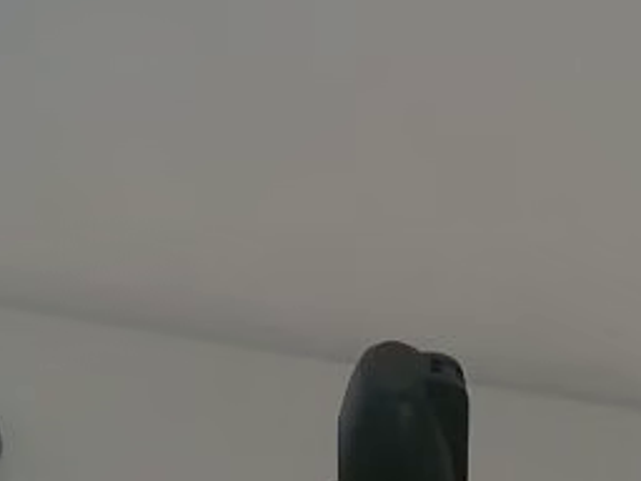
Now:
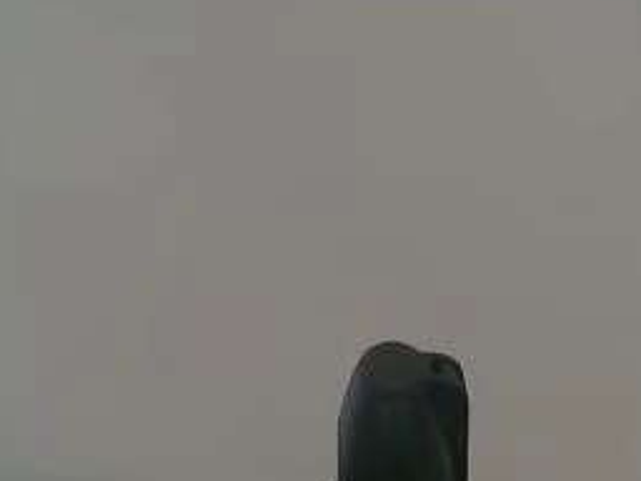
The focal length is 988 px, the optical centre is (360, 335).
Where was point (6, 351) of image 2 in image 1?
out of view
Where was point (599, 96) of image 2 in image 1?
out of view
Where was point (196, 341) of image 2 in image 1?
[3, 93]
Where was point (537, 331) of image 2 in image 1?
[363, 92]
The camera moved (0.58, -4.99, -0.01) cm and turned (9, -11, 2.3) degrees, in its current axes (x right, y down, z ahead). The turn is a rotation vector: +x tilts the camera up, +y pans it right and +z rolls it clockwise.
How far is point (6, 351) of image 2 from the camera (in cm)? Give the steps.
Match in image 1: out of view, so can't triangulate
Depth by eye ≈ 76.2 cm
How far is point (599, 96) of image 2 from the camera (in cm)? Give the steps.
Match in image 1: out of view, so can't triangulate
Depth by eye ≈ 50.7 cm
